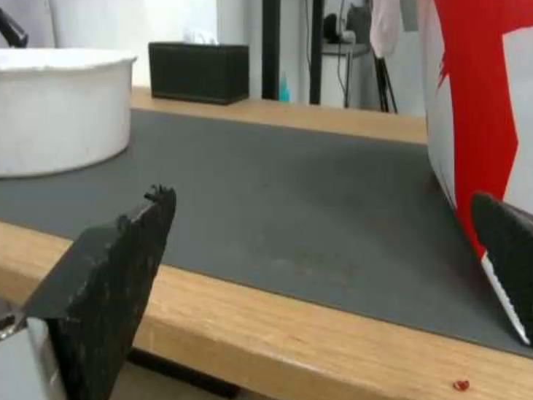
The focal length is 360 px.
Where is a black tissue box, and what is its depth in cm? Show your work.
Position in the image: (191, 73)
Endpoints: (150, 71), (248, 75)
Size in the image = √((248 − 150)² + (75 − 71)²) = 98 px
Physical size ≈ 22.6 cm
Distance = focal length × physical size / size in the image = 360 × 22.6 / 98 = 83.0 cm
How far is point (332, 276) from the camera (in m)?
0.274
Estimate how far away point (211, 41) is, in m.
0.911
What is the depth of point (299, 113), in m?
0.760
